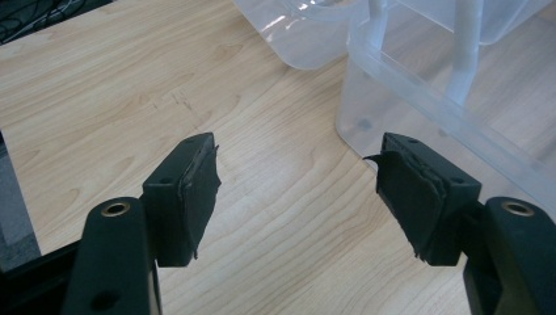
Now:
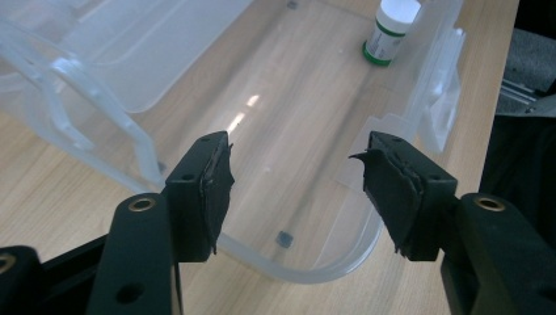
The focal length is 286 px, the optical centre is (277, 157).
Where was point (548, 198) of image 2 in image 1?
out of view
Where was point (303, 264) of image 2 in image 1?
hidden
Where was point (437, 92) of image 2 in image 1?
out of view
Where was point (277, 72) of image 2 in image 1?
[487, 76]
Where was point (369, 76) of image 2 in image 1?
out of view
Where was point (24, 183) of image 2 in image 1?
[258, 103]
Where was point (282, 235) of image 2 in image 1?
hidden
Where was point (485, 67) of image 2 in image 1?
out of view
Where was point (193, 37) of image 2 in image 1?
[407, 28]
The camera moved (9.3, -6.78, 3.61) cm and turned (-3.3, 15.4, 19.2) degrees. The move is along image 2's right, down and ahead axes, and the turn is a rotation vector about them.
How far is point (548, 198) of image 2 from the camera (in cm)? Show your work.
Match in image 1: out of view, so can't triangulate
Estimated depth ≈ 24.5 cm
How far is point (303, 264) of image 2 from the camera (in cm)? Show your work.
Match in image 1: hidden, so can't triangulate
Estimated depth ≈ 21.1 cm
